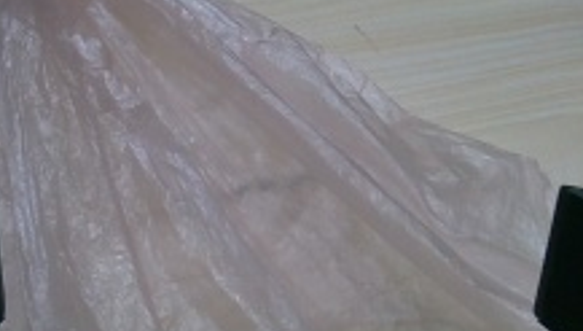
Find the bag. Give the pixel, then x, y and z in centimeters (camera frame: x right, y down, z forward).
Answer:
(213, 208), at (-2.5, 1.3, 17.9)

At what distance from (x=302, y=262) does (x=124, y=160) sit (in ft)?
0.208

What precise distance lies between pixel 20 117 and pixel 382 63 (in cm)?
14.8

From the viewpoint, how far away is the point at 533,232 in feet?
0.674

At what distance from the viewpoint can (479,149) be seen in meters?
0.228

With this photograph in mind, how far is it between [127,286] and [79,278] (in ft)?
0.043

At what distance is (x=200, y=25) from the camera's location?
0.227 metres

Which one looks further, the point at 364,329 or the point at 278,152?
the point at 278,152

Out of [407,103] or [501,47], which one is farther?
[501,47]

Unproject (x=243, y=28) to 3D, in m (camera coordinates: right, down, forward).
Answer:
(-0.020, -0.055, 0.235)

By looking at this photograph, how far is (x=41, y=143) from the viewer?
17.6 cm

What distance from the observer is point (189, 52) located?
0.220 meters

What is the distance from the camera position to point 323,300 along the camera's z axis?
0.170m

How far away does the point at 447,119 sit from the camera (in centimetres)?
23.7

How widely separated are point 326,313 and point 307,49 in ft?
0.398

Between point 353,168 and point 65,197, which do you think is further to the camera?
point 353,168

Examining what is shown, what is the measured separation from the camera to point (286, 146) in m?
0.207

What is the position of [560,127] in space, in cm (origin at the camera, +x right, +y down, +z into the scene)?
(10.7, -1.5, 24.9)
